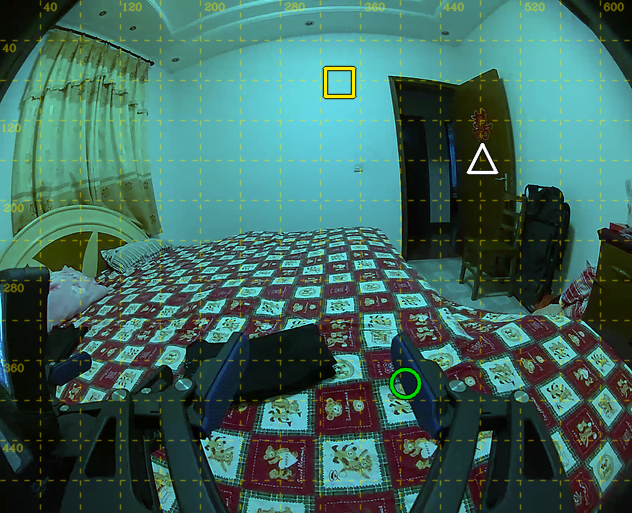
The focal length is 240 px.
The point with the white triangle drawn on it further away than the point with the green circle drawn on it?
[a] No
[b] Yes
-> b
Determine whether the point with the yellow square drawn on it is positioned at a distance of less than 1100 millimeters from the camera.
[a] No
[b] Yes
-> a
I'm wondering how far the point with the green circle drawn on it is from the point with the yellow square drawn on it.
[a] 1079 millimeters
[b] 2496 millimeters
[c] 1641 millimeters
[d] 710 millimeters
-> b
